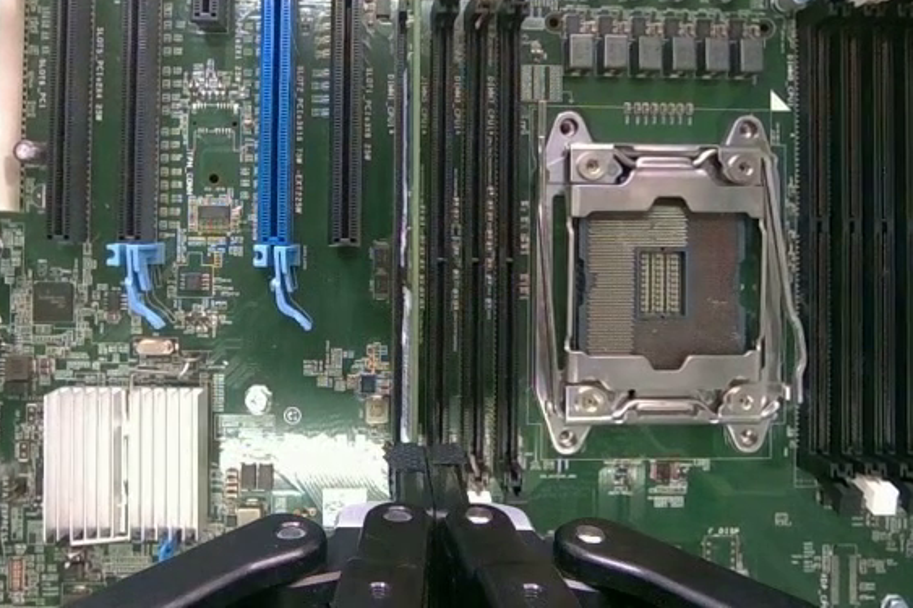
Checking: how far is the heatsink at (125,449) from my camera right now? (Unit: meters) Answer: It's roughly 0.182 m from the lens.
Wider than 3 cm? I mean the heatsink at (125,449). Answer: Yep
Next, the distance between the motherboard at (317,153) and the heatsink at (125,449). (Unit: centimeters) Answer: That's roughly 10.2 cm.
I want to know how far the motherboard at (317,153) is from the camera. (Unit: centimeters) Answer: Roughly 19.5 cm.
